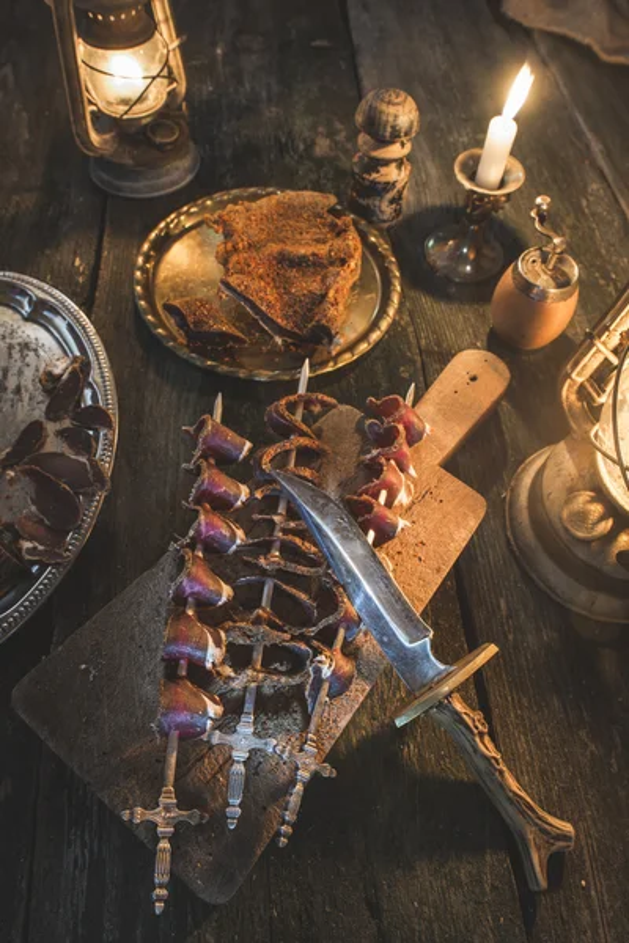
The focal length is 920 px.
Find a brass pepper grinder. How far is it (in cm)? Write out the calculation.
Position in the image: (537, 289)
Opposite edges: (521, 349), (549, 197)
Size in the image = sqrt((549 - 521)^2 + (349 - 197)^2) = 155 px
True size ≈ 11.9 cm
Depth = focal length * true size / size in the image = 920 * 11.9 / 155 = 70.6 cm
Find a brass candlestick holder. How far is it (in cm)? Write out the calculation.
Position in the image: (475, 225)
Opposite edges: (455, 280), (510, 156)
Size in the image = sqrt((510 - 455)^2 + (280 - 156)^2) = 136 px
True size ≈ 11.8 cm
Depth = focal length * true size / size in the image = 920 * 11.8 / 136 = 79.8 cm
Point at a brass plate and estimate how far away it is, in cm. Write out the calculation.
Position in the image: (200, 275)
Opposite edges: (137, 269), (392, 319)
Size in the image = sqrt((392 - 137)^2 + (319 - 269)^2) = 260 px
True size ≈ 21.3 cm
Depth = focal length * true size / size in the image = 920 * 21.3 / 260 = 75.4 cm
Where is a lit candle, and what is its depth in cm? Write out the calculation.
Position in the image: (502, 134)
Opposite edges: (483, 187), (526, 65)
Size in the image = sqrt((526 - 483)^2 + (187 - 65)^2) = 129 px
True size ≈ 10.1 cm
Depth = focal length * true size / size in the image = 920 * 10.1 / 129 = 72.0 cm
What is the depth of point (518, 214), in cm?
84.9
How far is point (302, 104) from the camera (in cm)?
91.4
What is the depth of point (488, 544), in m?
0.680
